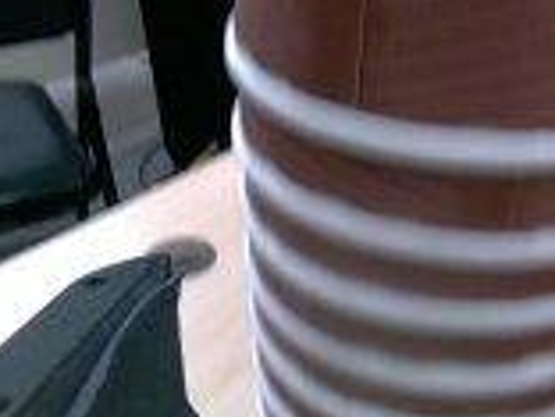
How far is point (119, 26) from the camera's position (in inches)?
75.64

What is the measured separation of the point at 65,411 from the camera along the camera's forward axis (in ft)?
0.24

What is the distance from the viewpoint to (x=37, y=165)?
1148mm

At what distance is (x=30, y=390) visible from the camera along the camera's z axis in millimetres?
70

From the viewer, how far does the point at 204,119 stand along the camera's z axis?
1709mm

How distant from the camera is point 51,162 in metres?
1.17
